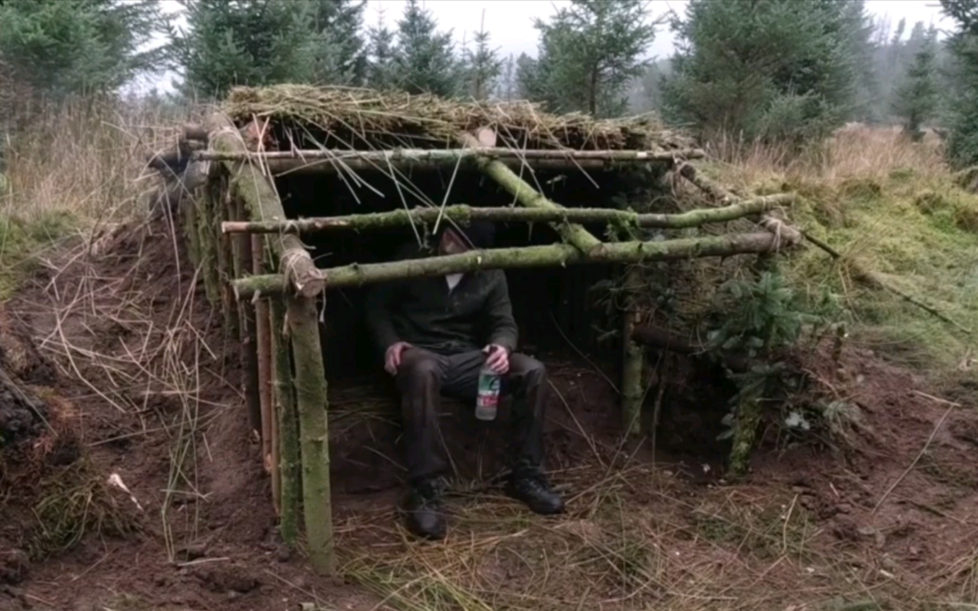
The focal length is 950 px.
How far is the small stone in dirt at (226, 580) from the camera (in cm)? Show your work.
Edge pixels: (193, 574), (259, 580)
Actual size ≈ 26.6 cm
Size in pixels = sqrt((259 - 193)^2 + (580 - 574)^2) = 66 px
Depth = focal length * actual size / size in pixels = 950 * 26.6 / 66 = 382.9 cm
